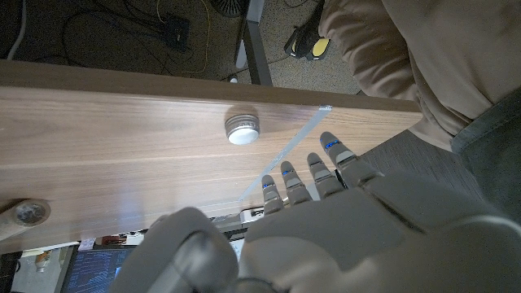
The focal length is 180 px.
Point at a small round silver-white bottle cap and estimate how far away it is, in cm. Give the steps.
Pixel: (242, 128)
Opposite edges: (225, 129), (259, 129)
Apparent size = 259 - 225 = 34 px
Actual size ≈ 3.6 cm
Distance = focal length · actual size / apparent size = 180 · 3.6 / 34 = 19.1 cm
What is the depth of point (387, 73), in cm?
69.7
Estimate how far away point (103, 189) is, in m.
0.288
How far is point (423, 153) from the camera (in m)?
1.318
